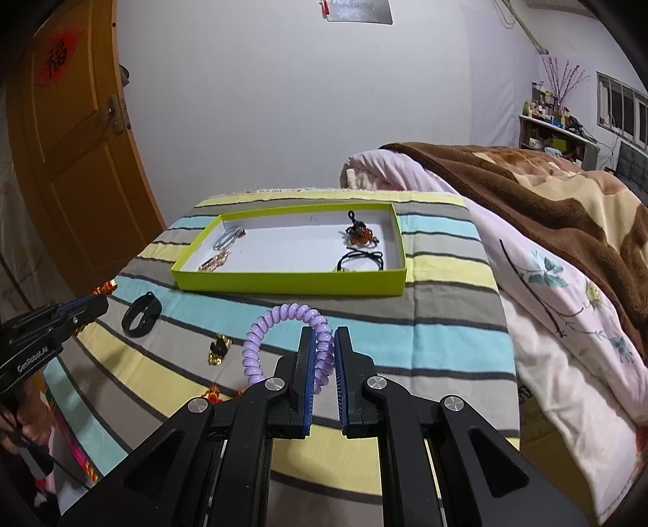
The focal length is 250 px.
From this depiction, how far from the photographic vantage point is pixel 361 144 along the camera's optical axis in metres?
1.314

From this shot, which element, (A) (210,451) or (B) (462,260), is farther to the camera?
(B) (462,260)

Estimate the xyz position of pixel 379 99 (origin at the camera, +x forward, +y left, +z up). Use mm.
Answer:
(1160, -328, 992)

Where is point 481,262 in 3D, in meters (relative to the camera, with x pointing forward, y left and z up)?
(0.264, -0.198, 0.013)

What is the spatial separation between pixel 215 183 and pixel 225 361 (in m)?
1.303

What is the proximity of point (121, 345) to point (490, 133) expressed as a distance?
7.513ft

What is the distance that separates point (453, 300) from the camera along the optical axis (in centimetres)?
22.4

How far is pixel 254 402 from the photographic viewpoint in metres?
0.064

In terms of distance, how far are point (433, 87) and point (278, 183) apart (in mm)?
1177

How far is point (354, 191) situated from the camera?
0.453 m

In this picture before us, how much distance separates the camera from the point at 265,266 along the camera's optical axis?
312 millimetres

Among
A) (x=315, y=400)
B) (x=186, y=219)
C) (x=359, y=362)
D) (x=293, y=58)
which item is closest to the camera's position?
(x=359, y=362)

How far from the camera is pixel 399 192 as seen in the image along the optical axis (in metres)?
0.433

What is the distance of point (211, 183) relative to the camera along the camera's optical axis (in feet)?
4.097

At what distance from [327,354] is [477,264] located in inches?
9.41

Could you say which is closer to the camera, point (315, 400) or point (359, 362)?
point (359, 362)

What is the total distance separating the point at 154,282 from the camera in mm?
318
